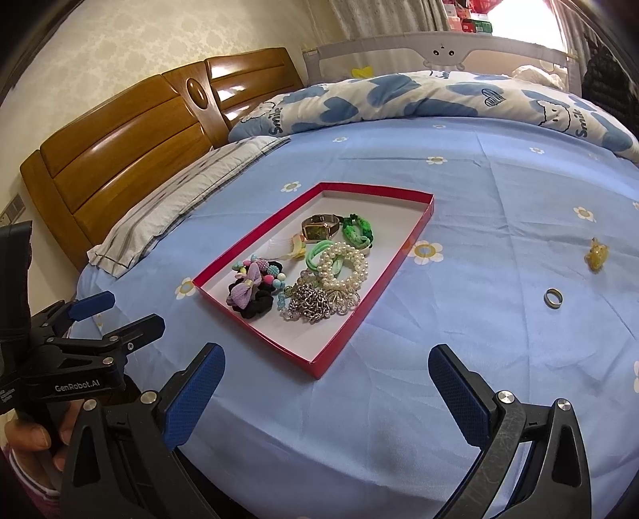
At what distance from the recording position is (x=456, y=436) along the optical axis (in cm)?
12.3

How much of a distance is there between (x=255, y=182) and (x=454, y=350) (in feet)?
1.936

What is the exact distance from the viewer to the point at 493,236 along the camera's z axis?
25.7 centimetres

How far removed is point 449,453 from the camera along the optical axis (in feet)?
0.379

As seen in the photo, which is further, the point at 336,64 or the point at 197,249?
the point at 336,64

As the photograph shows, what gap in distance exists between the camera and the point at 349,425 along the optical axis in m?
0.152

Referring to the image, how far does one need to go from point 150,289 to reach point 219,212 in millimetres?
243

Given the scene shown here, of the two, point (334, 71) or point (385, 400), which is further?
point (334, 71)

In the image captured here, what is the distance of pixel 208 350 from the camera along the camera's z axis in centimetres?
9.8

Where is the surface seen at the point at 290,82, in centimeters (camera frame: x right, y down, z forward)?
(-24.3, -134.2, 133.1)

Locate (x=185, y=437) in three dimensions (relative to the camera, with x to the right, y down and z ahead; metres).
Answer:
(-0.050, 0.059, 0.063)

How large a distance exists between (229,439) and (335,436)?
0.294 ft

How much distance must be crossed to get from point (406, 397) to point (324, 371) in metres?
0.069

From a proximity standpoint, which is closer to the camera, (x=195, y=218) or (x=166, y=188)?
(x=195, y=218)

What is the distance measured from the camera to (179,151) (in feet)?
2.781

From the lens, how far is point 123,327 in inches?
4.63

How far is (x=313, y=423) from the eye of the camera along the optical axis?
15.9cm

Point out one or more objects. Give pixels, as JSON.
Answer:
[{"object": "small yellow trinket", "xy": [597, 255]}, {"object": "metal ring", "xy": [552, 298]}]
